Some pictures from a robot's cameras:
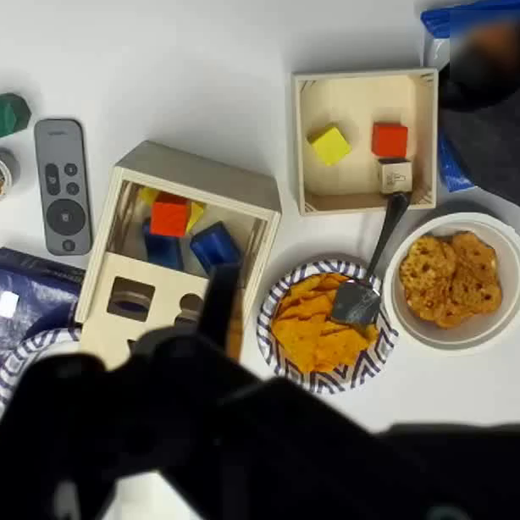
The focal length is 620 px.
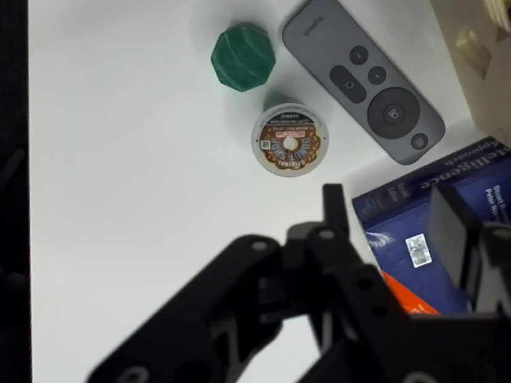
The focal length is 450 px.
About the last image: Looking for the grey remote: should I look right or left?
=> right
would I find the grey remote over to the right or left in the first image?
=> left
